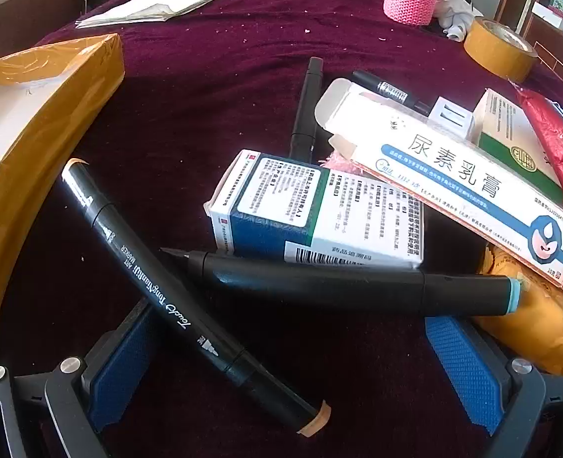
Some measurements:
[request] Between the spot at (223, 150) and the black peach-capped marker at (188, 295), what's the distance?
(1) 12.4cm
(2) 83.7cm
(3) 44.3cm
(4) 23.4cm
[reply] 1
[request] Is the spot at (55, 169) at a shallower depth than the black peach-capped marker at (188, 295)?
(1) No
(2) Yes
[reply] 1
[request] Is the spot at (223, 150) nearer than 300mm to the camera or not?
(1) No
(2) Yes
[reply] 2
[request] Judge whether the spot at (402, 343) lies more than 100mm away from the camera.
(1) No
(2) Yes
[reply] 2
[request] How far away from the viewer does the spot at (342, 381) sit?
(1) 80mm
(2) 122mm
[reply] 2
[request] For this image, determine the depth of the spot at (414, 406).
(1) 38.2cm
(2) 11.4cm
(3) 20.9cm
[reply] 2
